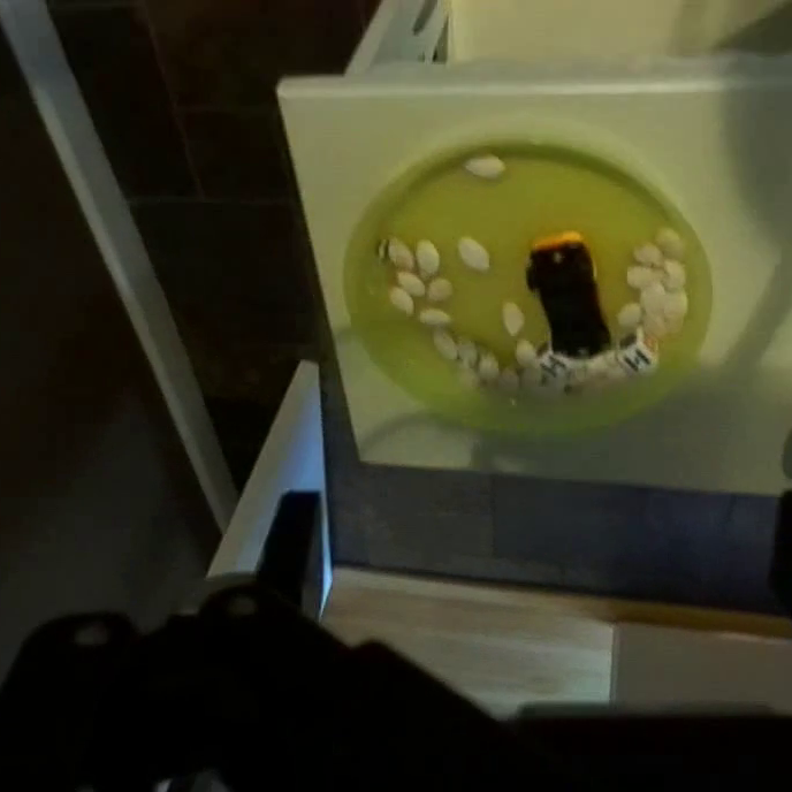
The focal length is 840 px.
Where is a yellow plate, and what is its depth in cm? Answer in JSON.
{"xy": [558, 191], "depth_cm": 39.6}
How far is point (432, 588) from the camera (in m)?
2.047
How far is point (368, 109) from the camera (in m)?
0.392
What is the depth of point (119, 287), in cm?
135.2
